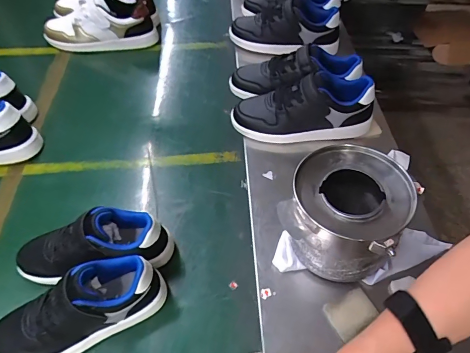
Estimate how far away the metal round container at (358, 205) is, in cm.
45.4
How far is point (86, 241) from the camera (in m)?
0.419
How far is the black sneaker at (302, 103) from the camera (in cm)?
59.2
